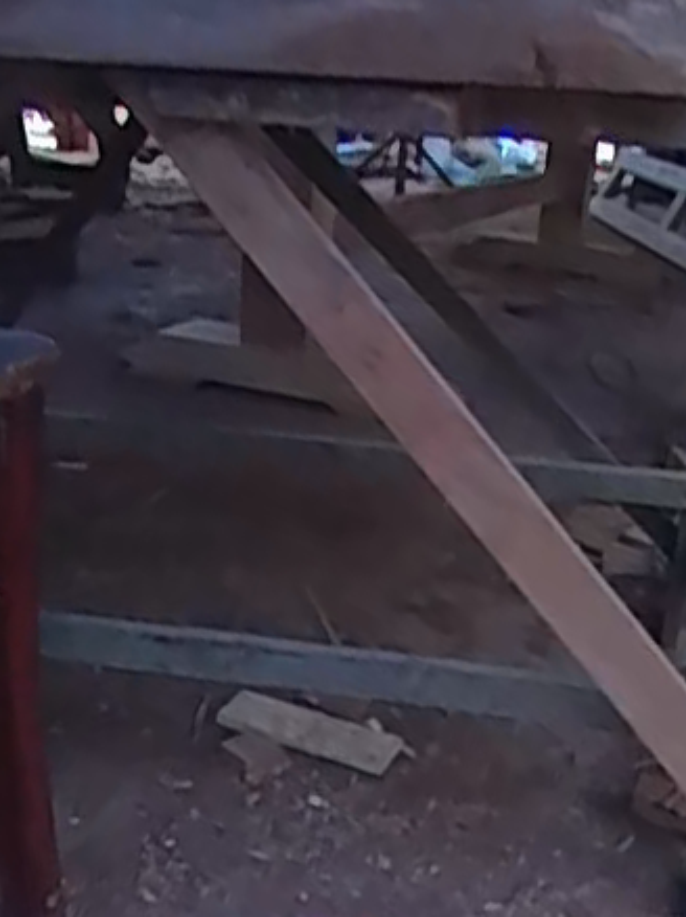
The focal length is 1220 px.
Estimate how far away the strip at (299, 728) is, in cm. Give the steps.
Opposite edges: (224, 704), (394, 759)
Physical size ≈ 17.0 cm
Size in the image = √((394 - 224)² + (759 - 704)²) = 179 px
Depth = focal length × physical size / size in the image = 1220 × 17.0 / 179 = 115.9 cm
